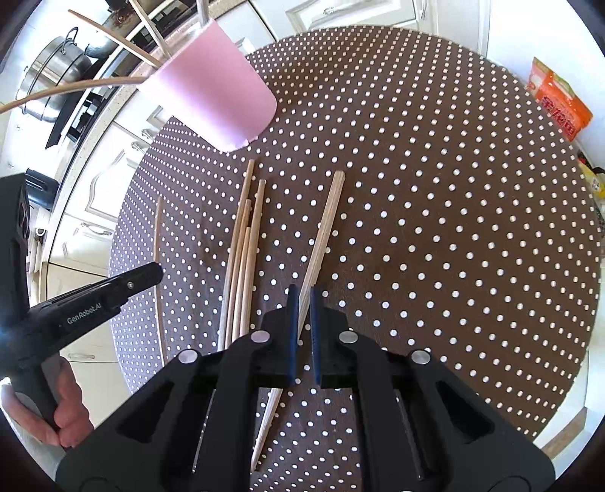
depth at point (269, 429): 5.0 inches
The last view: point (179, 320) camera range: 7.2 inches
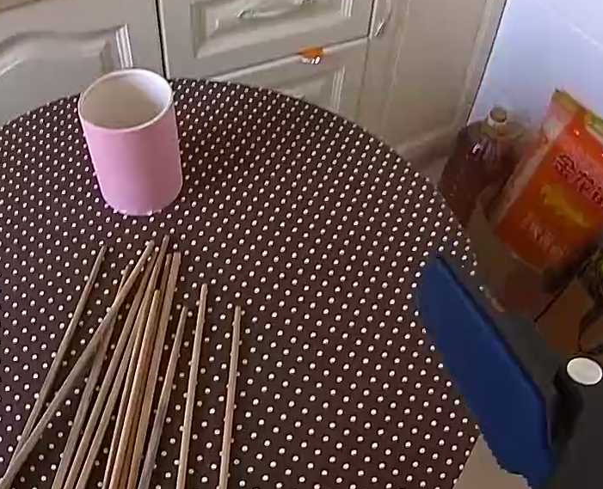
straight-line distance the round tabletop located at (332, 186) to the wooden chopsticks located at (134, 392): 10.5 inches
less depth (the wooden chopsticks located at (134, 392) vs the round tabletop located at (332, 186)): the wooden chopsticks
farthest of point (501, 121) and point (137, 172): point (501, 121)
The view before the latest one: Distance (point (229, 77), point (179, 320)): 8.5 inches
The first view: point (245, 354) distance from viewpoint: 2.7 inches
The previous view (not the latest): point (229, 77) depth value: 5.8 inches
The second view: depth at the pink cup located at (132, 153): 16.1 inches
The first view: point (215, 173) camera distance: 8.2 inches
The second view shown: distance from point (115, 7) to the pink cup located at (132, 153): 14.8 inches
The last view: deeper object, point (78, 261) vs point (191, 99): point (191, 99)
